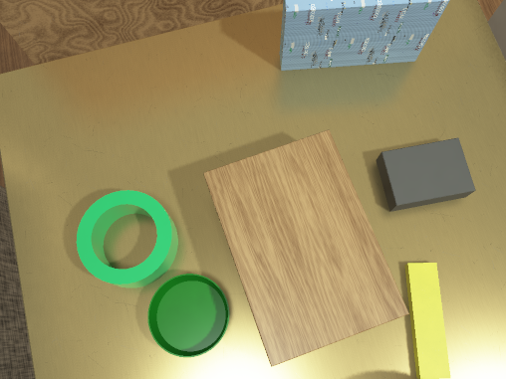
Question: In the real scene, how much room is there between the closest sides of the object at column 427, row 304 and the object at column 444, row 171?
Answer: 2.7 inches

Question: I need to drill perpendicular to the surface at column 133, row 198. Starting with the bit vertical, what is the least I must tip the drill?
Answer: 0 degrees

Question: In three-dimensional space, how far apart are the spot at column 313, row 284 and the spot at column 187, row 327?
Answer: 6.5 inches

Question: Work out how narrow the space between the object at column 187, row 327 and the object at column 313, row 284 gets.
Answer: 0.9 inches

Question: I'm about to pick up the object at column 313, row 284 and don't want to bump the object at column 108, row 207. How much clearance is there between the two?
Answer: 2.1 inches

